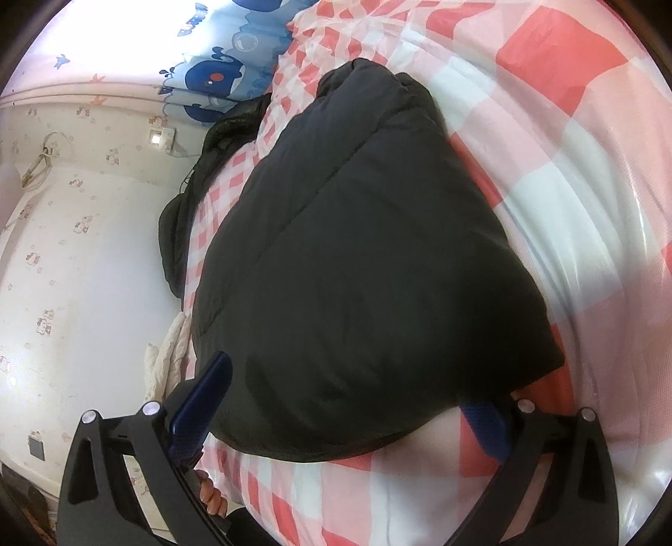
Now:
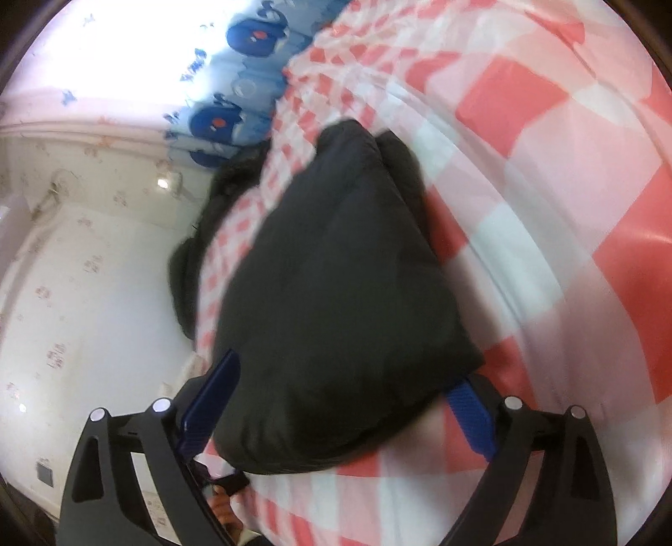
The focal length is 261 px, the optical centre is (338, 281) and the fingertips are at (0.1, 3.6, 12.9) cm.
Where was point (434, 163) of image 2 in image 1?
[457, 110]
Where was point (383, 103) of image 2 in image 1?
[395, 51]
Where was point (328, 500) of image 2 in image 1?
[310, 487]
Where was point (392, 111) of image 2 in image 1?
[407, 58]
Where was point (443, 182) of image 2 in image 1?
[468, 131]
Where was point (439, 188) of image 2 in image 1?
[464, 137]
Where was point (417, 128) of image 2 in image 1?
[436, 74]
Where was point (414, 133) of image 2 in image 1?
[433, 79]
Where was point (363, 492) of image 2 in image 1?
[355, 483]
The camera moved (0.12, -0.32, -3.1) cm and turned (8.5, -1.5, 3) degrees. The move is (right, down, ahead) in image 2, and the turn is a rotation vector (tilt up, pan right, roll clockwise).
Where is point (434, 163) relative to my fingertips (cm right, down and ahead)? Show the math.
In image 1: (457, 110)
Lens distortion: too large to triangulate
Estimated depth ≈ 14.9 cm
Right of the camera ≈ 6.3 cm
Down from the camera ≈ -7.7 cm
Offset = (right, down, depth) − fingertips = (6.3, -7.7, 14.9) − (0.1, 3.6, 12.9) = (6.2, -11.3, 2.0) cm
Would closing now pinch that exact spot? no
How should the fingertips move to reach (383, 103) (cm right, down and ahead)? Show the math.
In image 1: (395, 51)
Lens distortion: too large to triangulate
Estimated depth ≈ 23.4 cm
Right of the camera ≈ 4.9 cm
Down from the camera ≈ -19.5 cm
Offset = (right, down, depth) − fingertips = (4.9, -19.5, 23.4) − (0.1, 3.6, 12.9) = (4.8, -23.1, 10.5) cm
Would closing now pinch that exact spot? no
